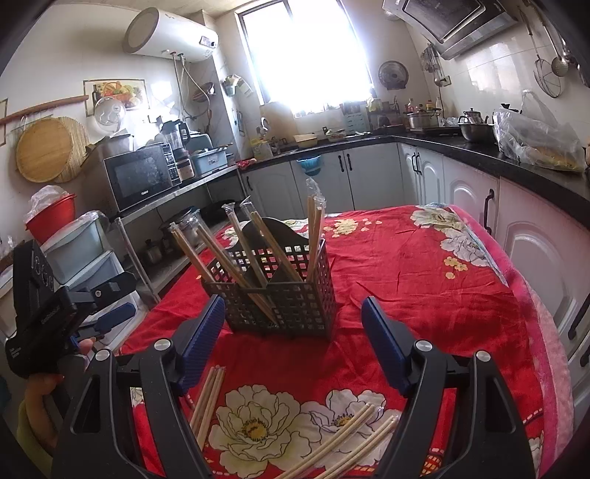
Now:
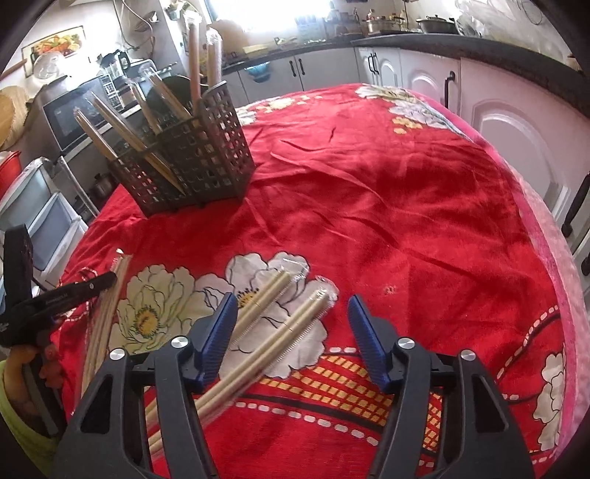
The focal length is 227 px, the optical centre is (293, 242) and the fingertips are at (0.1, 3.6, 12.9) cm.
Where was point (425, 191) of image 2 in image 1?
[464, 341]
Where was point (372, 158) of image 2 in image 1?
[430, 315]
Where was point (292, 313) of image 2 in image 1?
[375, 429]
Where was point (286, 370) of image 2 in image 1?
[372, 461]
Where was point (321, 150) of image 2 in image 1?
[392, 303]
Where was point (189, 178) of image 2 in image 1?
[287, 318]
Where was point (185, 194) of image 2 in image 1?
[278, 326]
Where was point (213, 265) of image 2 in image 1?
[315, 395]
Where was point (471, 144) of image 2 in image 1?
[502, 289]
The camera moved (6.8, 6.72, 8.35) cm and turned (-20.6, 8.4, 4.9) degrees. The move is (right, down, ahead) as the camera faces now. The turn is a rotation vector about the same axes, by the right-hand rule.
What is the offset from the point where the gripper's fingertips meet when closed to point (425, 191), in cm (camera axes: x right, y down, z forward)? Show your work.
In image 1: (464, 341)
Lens distortion: too large to triangulate
Depth ≈ 17.3 cm
Right of the camera ≈ 11.8 cm
Down from the camera ≈ -4.6 cm
From the fingertips = (right, down, depth) − fingertips = (11.8, -4.6, 17.3) − (0.1, 3.6, 12.9) = (11.7, -8.2, 4.4) cm
If I closed now, would that point be between the fingertips? no
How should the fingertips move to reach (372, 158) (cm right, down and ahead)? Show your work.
In image 1: (430, 315)
Lens distortion: too large to triangulate
Depth ≈ 20.5 cm
Right of the camera ≈ 7.9 cm
Down from the camera ≈ -8.4 cm
From the fingertips = (right, down, depth) − fingertips = (7.9, -8.4, 20.5) − (0.1, 3.6, 12.9) = (7.8, -12.0, 7.6) cm
If I closed now, would that point be between the fingertips? no
